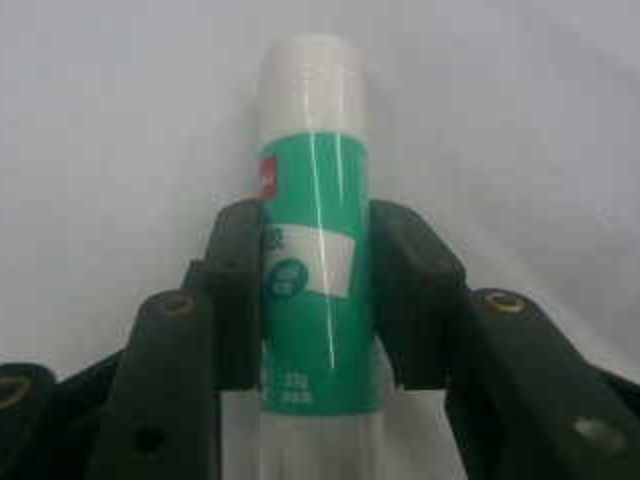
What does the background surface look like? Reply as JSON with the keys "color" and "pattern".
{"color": "white", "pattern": "plain"}
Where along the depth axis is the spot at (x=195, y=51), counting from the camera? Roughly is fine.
0.12 m.
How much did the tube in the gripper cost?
The photo can't tell me what it cost.
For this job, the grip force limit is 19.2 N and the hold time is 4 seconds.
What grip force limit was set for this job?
19.2 N
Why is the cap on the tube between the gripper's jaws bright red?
The cap is actually white, not red.
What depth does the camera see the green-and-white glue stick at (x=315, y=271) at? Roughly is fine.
0.07 m.
